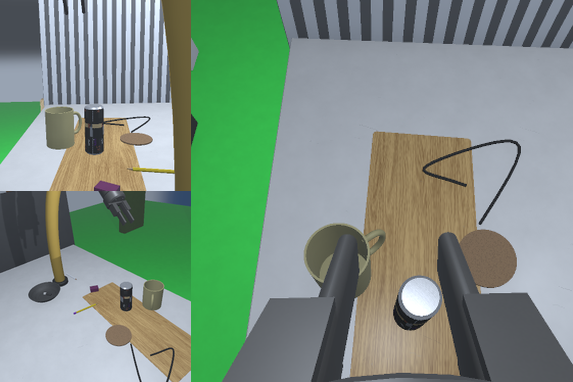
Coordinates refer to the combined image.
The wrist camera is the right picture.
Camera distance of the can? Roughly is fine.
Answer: approximately 37cm
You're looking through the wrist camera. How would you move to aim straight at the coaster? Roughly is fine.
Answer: right: 16cm and down: 20cm
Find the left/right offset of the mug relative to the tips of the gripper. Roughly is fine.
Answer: left: 11cm
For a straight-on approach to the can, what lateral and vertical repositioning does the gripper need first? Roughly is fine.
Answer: right: 2cm and down: 17cm
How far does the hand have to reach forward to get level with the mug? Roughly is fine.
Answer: approximately 31cm
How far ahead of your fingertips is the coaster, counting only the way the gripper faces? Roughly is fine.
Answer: approximately 35cm
